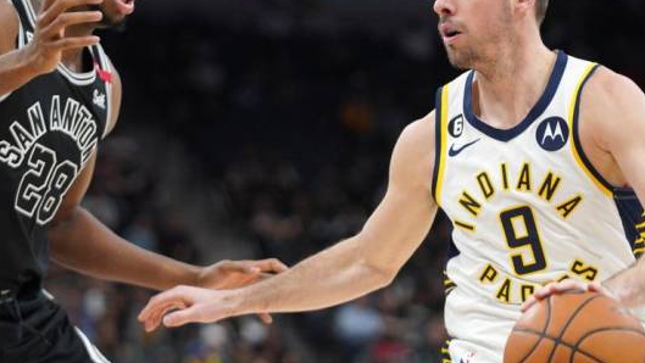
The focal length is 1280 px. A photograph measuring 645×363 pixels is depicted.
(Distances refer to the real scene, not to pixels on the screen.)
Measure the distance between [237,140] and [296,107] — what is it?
3.99 ft

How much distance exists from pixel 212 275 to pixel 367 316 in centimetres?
916

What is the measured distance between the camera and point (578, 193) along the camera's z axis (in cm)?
416

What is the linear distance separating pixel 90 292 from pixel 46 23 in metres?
9.24

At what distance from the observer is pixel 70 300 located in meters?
11.9

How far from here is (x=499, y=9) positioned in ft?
14.4

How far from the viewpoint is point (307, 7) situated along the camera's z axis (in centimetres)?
1885

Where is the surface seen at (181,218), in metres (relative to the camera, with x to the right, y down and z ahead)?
(-1.76, 0.46, 15.82)

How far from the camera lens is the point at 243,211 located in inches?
629

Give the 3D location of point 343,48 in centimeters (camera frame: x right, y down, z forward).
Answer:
(31, -199, 1901)

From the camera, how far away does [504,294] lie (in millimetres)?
4279

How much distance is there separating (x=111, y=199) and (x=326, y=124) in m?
4.86

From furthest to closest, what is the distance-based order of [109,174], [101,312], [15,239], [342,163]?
[342,163] → [109,174] → [101,312] → [15,239]

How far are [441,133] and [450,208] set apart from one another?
28 centimetres

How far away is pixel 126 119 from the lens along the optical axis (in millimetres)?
17430

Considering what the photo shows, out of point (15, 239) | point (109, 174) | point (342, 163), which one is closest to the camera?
point (15, 239)

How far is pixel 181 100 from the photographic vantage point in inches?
690

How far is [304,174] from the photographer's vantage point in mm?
17504

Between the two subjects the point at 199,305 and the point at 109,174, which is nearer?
the point at 199,305

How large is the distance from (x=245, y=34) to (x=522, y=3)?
47.9 ft

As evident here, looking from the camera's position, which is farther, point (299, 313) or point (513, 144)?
point (299, 313)

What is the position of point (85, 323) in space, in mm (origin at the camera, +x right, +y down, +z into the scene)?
(-2248, 1351, 12082)

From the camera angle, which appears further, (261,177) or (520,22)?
(261,177)
